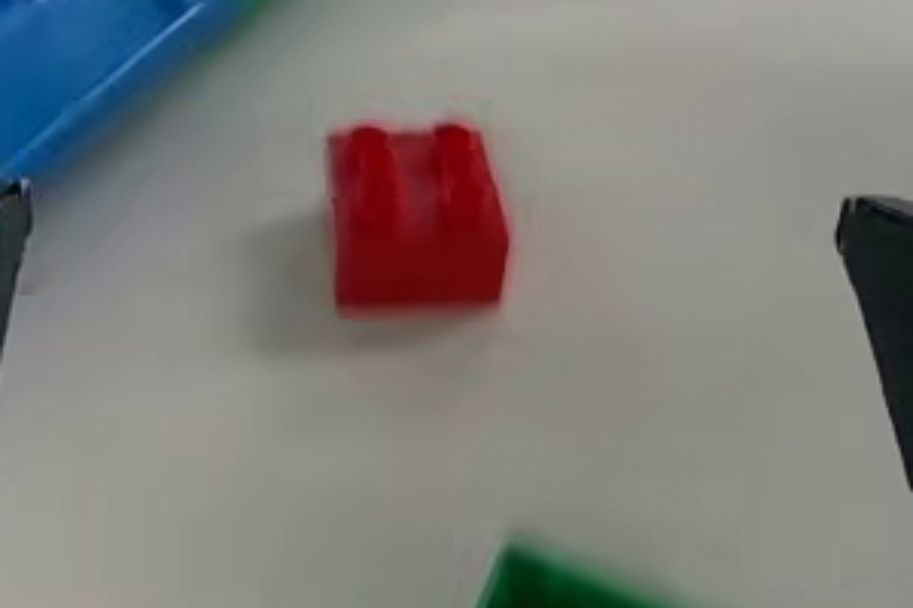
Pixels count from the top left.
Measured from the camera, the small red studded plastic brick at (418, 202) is 21.9 cm away.
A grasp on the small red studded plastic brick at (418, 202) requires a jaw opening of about 3.0 cm.
